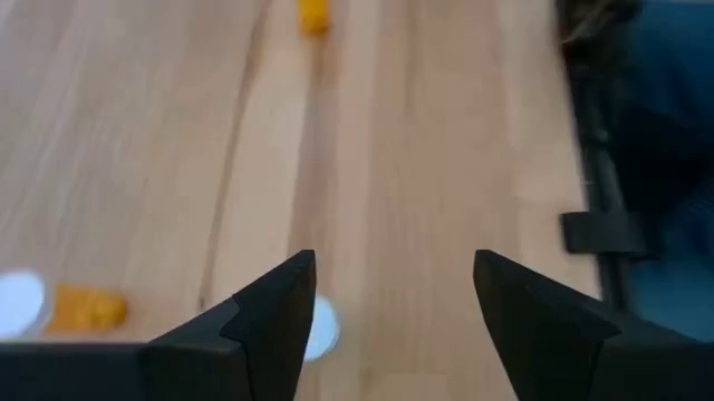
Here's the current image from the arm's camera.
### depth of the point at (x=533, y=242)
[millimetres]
220 mm

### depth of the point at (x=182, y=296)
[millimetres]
205 mm

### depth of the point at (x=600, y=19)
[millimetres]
252 mm

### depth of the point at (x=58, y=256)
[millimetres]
211 mm

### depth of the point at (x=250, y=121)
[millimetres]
242 mm

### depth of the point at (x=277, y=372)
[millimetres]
75 mm

